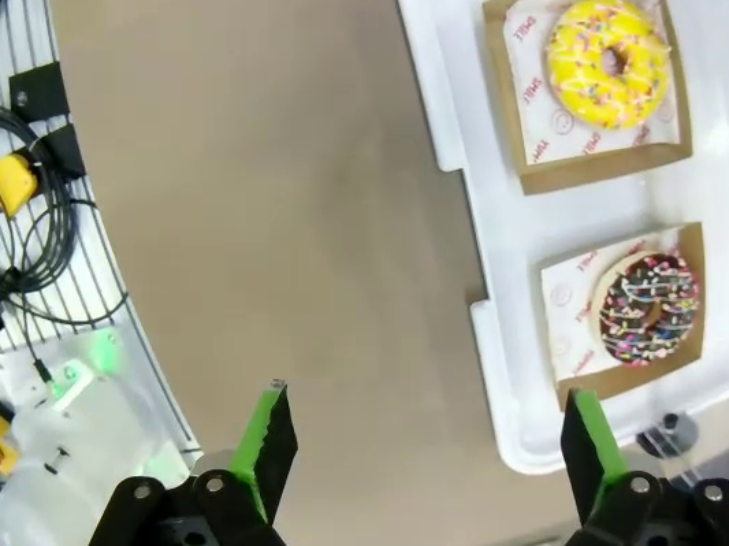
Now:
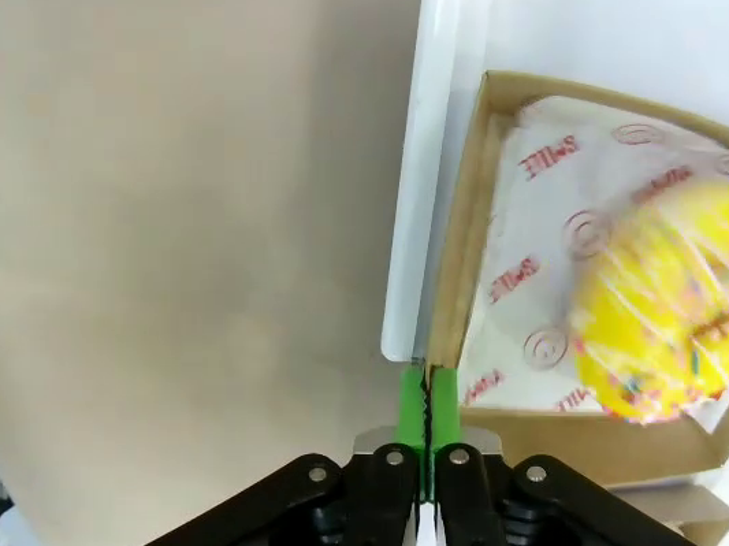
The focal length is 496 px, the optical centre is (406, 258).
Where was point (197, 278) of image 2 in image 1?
[358, 164]
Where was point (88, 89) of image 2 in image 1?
[269, 81]
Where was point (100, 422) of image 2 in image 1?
[298, 306]
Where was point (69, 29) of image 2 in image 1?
[247, 52]
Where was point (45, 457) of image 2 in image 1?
[247, 375]
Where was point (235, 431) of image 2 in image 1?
[396, 264]
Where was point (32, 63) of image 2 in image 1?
[223, 77]
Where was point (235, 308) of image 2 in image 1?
[383, 174]
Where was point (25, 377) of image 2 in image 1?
[232, 299]
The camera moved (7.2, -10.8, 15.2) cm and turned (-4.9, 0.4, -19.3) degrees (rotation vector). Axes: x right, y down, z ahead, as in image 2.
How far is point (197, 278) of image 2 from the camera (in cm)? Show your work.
In image 1: (358, 164)
Lens distortion: too large to triangulate
Depth: about 17.9 cm
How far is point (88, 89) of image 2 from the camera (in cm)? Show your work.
In image 1: (269, 81)
Lens distortion: too large to triangulate
Depth: about 15.0 cm
